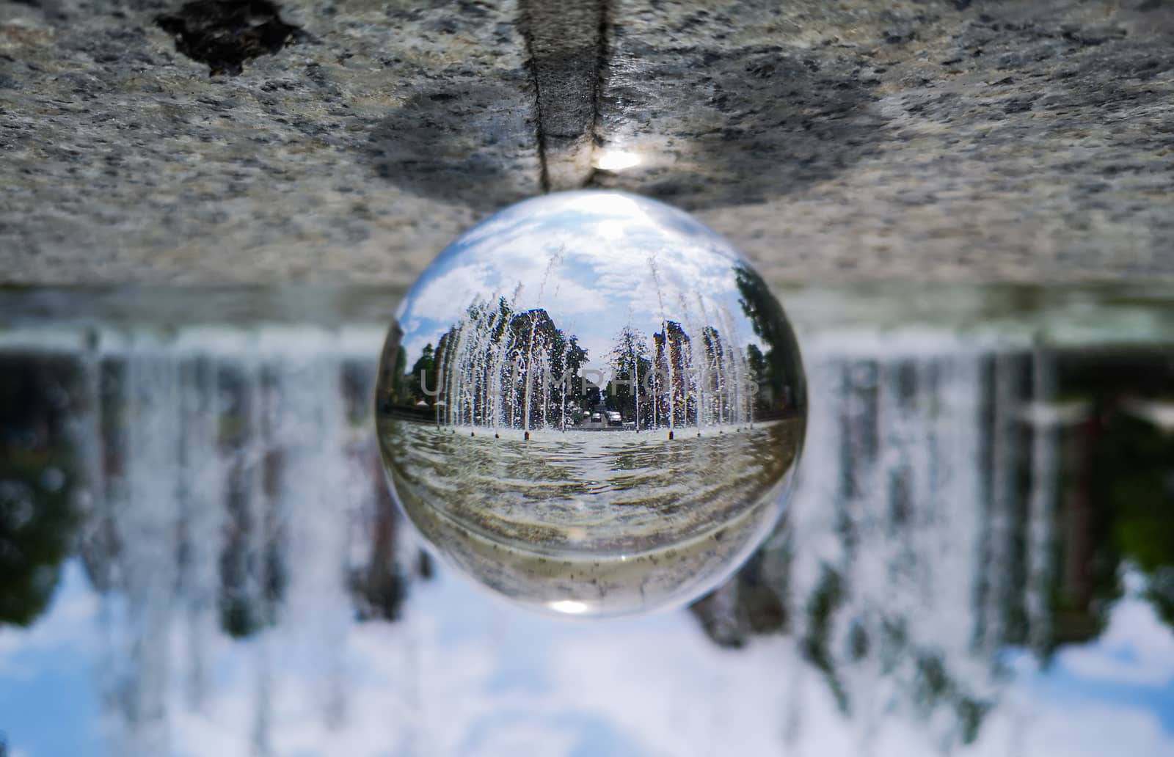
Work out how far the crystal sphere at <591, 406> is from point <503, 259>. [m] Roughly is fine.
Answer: approximately 0.03 m
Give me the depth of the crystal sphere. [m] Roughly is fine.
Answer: approximately 0.18 m
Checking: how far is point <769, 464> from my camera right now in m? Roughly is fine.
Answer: approximately 0.20 m
